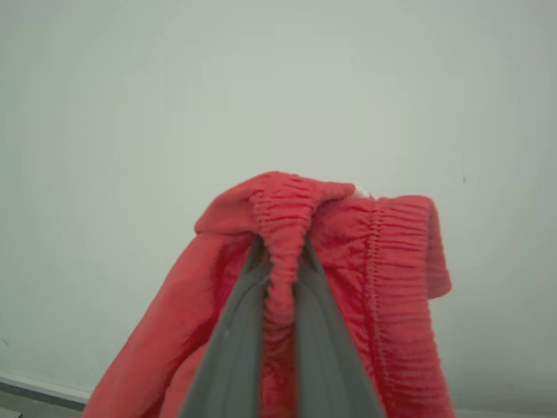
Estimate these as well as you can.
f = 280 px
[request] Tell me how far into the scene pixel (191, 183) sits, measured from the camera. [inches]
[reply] Around 17.0 inches
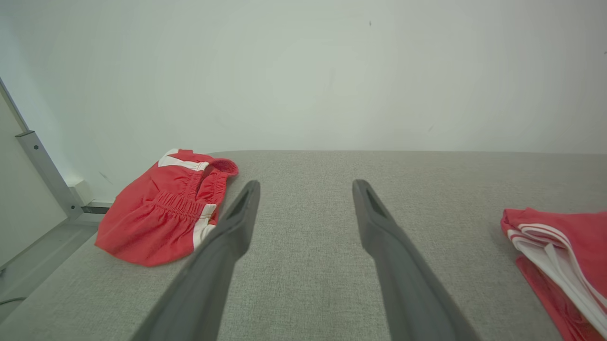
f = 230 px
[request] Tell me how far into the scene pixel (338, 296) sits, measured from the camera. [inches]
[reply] Around 8.2 inches
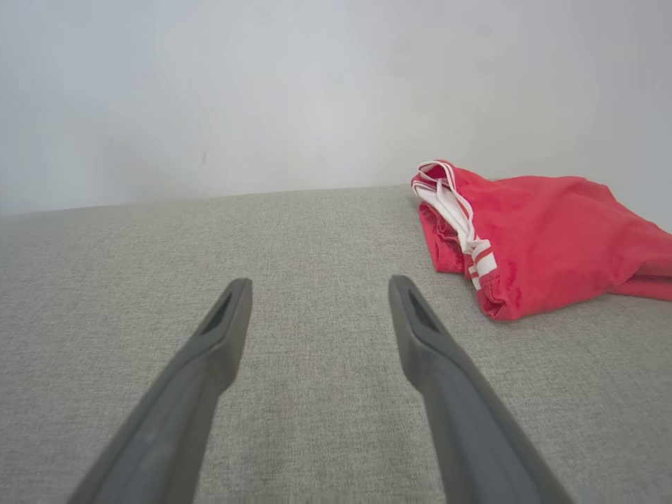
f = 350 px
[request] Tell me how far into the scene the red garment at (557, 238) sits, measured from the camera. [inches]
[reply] Around 9.4 inches
